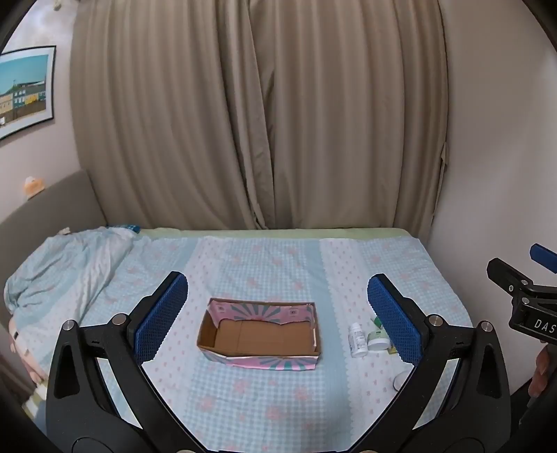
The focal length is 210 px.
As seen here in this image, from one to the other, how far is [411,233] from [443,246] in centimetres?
24.3

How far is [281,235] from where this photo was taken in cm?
103.1

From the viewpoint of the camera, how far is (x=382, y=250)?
34.75 inches

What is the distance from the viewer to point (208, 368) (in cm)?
46.6

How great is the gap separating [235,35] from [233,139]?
1.592 feet

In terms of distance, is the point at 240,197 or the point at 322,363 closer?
the point at 322,363

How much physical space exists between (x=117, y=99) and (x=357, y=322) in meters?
1.471

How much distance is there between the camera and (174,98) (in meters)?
0.801

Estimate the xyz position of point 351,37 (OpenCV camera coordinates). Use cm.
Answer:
(31.9, -75.2, 64.0)

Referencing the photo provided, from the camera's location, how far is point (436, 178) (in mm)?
851

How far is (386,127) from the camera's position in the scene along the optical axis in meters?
0.834

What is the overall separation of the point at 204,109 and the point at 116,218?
0.908 meters

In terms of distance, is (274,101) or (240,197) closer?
(274,101)

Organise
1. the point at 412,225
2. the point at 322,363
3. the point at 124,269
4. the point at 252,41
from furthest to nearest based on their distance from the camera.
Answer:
the point at 412,225, the point at 124,269, the point at 252,41, the point at 322,363

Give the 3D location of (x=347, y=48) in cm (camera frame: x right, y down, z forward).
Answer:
(30.0, -70.2, 67.1)

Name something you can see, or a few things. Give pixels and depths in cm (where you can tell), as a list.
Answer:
- open cardboard box (259, 334): 57.5 cm
- crumpled blanket (62, 264)

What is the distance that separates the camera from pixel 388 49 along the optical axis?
2.113 feet

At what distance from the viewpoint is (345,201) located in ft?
3.254
